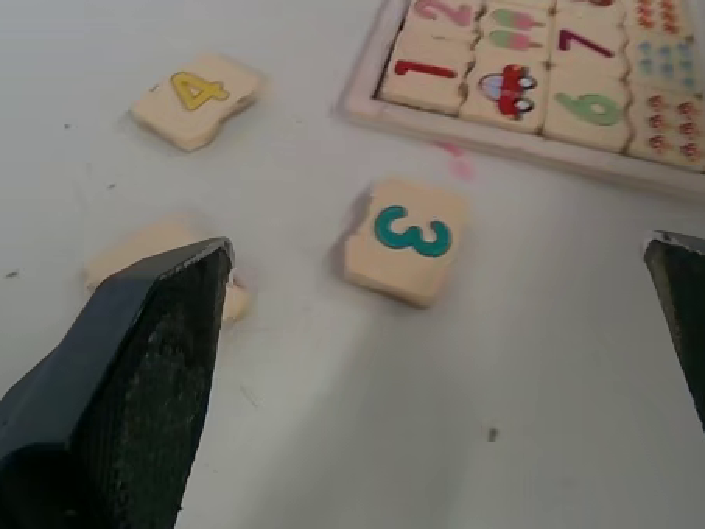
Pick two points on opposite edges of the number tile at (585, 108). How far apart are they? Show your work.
Real span ≈ 2.7 cm
Edges: (547, 101), (625, 117)
Span in the image = √((625 − 547)² + (117 − 101)²) = 80 px
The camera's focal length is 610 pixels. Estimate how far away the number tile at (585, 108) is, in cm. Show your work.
Depth = focal length × real span ÷ span in the image = 610 × 2.7 ÷ 80 = 20.6 cm
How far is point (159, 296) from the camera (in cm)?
7.4
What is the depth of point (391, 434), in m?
0.134
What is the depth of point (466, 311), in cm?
15.6
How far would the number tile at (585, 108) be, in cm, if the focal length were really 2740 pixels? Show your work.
Depth = focal length × real span ÷ span in the image = 2740 × 2.7 ÷ 80 = 92.5 cm
